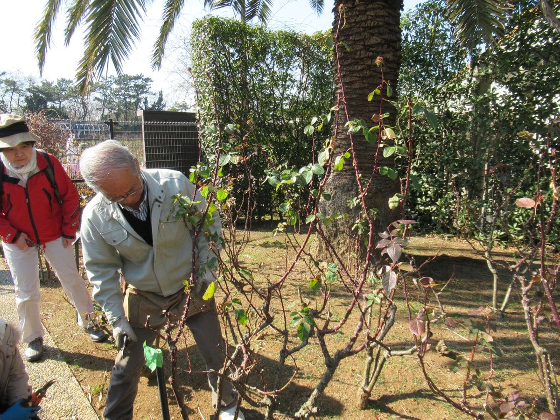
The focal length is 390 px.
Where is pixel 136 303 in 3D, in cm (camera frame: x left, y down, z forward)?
(83, 54, 227)

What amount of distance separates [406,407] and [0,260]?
6.44 meters

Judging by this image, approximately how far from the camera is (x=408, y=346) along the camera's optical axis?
3180mm

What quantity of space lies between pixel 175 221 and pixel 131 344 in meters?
0.72

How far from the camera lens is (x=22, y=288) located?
3213 mm

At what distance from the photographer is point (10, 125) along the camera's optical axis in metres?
2.94

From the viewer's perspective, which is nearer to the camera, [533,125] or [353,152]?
[353,152]

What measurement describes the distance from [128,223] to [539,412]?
2567 mm

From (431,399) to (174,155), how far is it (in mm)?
7482

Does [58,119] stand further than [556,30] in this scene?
Yes

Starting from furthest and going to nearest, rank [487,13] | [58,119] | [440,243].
1. [58,119]
2. [440,243]
3. [487,13]

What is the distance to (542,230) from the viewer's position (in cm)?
166

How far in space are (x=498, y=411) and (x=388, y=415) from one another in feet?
2.28

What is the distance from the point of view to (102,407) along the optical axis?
2695mm

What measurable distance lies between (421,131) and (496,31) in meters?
1.97

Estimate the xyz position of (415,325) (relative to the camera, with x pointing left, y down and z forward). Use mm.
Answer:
(-536, 458, 1553)

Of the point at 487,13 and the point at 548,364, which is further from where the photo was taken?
the point at 487,13

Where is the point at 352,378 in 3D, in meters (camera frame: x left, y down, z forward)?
(-0.52, 1.20, 2.81)

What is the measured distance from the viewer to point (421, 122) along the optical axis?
20.1ft

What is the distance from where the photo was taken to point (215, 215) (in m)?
2.20

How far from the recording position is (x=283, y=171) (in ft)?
6.31

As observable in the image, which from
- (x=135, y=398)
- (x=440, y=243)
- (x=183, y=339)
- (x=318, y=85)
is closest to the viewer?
(x=135, y=398)

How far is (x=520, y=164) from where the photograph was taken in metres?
5.04
